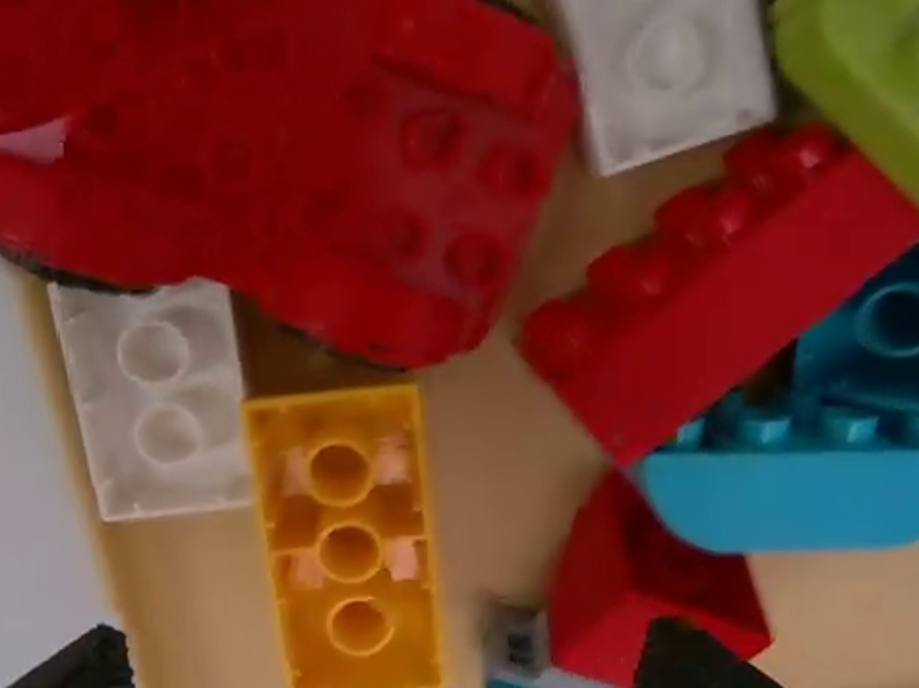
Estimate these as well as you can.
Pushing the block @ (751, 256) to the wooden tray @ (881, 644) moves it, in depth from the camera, farther
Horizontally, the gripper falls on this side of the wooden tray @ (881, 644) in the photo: left
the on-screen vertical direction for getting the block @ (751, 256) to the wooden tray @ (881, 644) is down
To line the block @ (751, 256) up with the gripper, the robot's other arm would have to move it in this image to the left.
